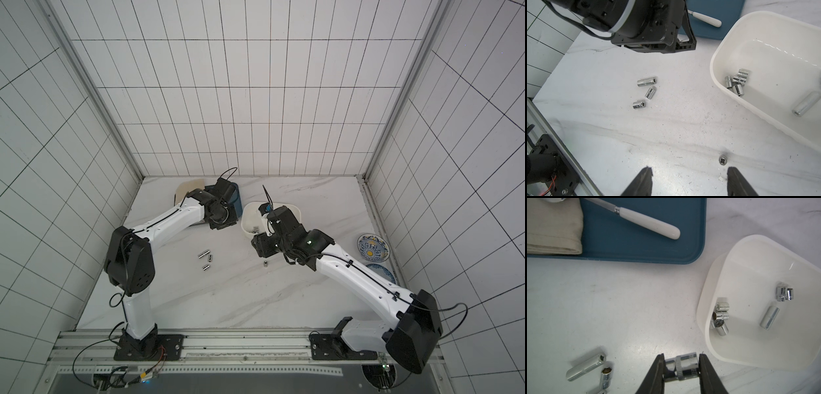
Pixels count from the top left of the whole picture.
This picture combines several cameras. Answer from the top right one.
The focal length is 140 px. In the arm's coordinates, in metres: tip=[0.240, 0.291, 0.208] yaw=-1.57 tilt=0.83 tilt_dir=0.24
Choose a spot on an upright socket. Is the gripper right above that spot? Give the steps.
Upright socket: pixel (722, 160)
Where the gripper would land: (714, 157)
Error right in the picture ≈ 0.015 m
Error up in the picture ≈ -0.003 m
Picture right, in the arm's axes = (cos(yaw), sin(yaw)) = (cos(-1.57), sin(-1.57)) = (0.001, -1.000)
Picture up, in the arm's axes = (-sin(yaw), cos(yaw)) = (1.000, 0.001)
Move = error right × picture right + error up × picture up = 0.015 × (0.001, -1.000) + (-0.003) × (1.000, 0.001) = (-0.003, -0.015) m
New position = tip + move = (0.240, 0.291) + (-0.003, -0.015) = (0.237, 0.276) m
Distance to move = √((-0.003)² + (-0.015)²) = 0.015 m
Lined up (within 0.02 m)? 0.015 < 0.02, so yes
